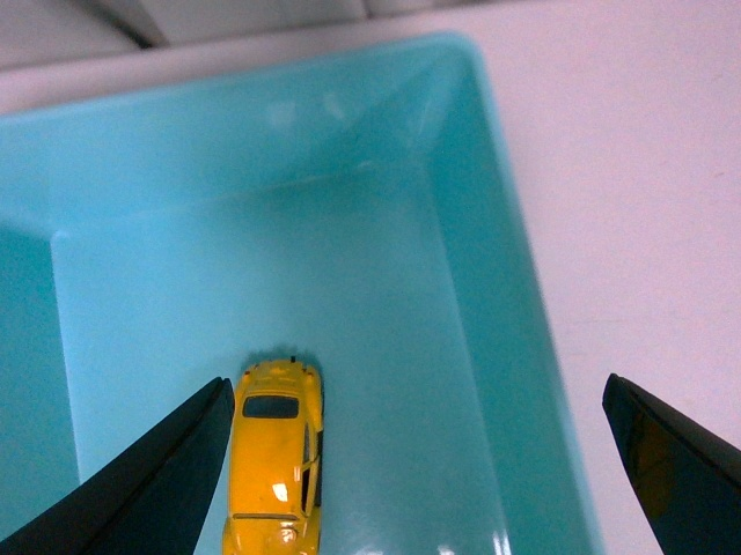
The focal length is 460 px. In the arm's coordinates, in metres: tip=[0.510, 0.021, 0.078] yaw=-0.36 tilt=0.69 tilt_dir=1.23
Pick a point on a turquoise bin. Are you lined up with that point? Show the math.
Turquoise bin: at (317, 211)
Where the gripper would land if it went straight down: (387, 370)
Gap right in the image ≈ -0.040 m
Gap up in the image ≈ 0.087 m
Image right, in the arm's axes = (cos(yaw), sin(yaw)) = (cos(-0.36), sin(-0.36)) = (0.936, -0.352)
Image up, in the arm's axes = (-sin(yaw), cos(yaw)) = (0.352, 0.936)
Move = gap right × image right + gap up × image up = -0.040 × (0.936, -0.352) + 0.087 × (0.352, 0.936) = (-0.007, 0.096) m
Goal = tip + move = (0.510, 0.021) + (-0.007, 0.096) = (0.503, 0.117) m
Length of the move = √((-0.007)² + 0.096²) = 0.096 m
Lined up (within 0.02 m)? 0.096 ≥ 0.02, so no
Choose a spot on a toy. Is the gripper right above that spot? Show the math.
Toy: at (273, 517)
Where the gripper would land if it went straight down: (387, 370)
Gap right in the image ≈ -0.051 m
Gap up in the image ≈ -0.063 m
Image right, in the arm's axes = (cos(yaw), sin(yaw)) = (cos(-0.36), sin(-0.36)) = (0.936, -0.352)
Image up, in the arm's axes = (-sin(yaw), cos(yaw)) = (0.352, 0.936)
Move = gap right × image right + gap up × image up = -0.051 × (0.936, -0.352) + (-0.063) × (0.352, 0.936) = (-0.070, -0.041) m
Goal = tip + move = (0.510, 0.021) + (-0.070, -0.041) = (0.440, -0.020) m
Length of the move = √((-0.070)² + (-0.041)²) = 0.081 m
Lined up (within 0.02 m)? 0.081 ≥ 0.02, so no
